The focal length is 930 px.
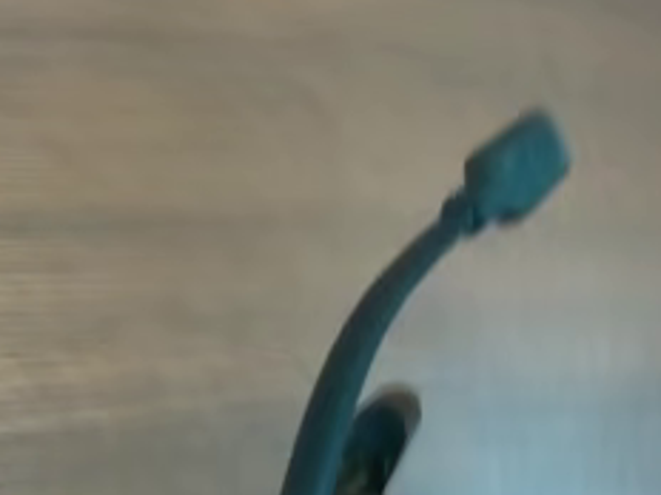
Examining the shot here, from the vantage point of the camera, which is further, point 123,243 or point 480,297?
point 480,297

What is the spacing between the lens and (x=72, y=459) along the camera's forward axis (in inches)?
9.12

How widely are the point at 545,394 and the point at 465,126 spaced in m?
0.10

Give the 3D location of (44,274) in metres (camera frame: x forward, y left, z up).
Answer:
(0.243, 0.076, -0.007)

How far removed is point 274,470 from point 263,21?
14.4 centimetres

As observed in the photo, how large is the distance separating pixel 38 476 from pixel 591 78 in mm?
256

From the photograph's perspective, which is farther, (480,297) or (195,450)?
(480,297)

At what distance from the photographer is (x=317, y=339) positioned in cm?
27.6

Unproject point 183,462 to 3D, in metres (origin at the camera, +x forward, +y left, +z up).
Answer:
(0.245, 0.040, -0.058)

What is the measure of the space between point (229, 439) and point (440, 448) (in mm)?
70

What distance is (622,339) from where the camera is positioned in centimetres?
33.3

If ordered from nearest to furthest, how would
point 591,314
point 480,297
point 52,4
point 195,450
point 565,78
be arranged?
1. point 195,450
2. point 52,4
3. point 480,297
4. point 591,314
5. point 565,78

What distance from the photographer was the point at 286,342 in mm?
271

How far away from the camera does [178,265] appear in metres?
0.26

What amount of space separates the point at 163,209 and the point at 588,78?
18.6cm

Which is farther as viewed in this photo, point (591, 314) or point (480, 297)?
point (591, 314)

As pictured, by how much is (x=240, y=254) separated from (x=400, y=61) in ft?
0.32

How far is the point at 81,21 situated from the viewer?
272 millimetres

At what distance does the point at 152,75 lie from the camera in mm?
278

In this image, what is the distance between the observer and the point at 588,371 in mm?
321

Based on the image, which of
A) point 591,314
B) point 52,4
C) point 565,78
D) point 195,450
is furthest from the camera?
point 565,78

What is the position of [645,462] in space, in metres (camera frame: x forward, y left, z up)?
(0.321, -0.109, -0.075)

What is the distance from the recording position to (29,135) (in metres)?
0.25
